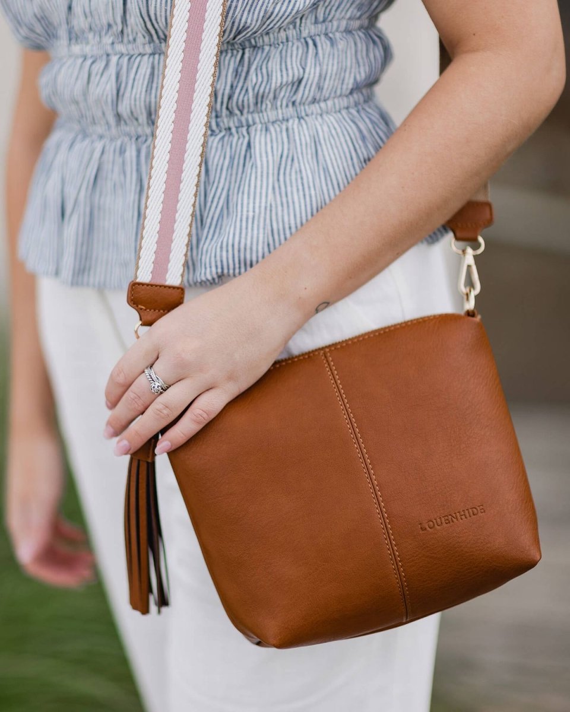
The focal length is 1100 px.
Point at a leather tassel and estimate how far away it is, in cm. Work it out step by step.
Location: (143, 531)
Edge pixels: (140, 448), (146, 613)
Apparent size = √((146 - 140)² + (613 - 448)²) = 165 px
True size ≈ 12.5 cm
Distance from the camera = focal length × true size / apparent size = 1100 × 12.5 / 165 = 83.3 cm
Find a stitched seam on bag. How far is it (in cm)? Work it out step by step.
Location: (367, 479)
Edge pixels: (323, 351), (406, 618)
Apparent size = √((406 - 323)² + (618 - 351)²) = 280 px
True size ≈ 19.6 cm
Distance from the camera = focal length × true size / apparent size = 1100 × 19.6 / 280 = 77.0 cm
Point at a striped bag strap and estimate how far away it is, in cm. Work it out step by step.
Location: (190, 153)
Edge pixels: (181, 302), (210, 0)
Apparent size = √((210 - 181)² + (302 - 0)²) = 303 px
True size ≈ 20.9 cm
Distance from the camera = focal length × true size / apparent size = 1100 × 20.9 / 303 = 75.9 cm
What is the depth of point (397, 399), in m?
0.776
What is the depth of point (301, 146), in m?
0.807
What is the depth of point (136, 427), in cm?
77.0
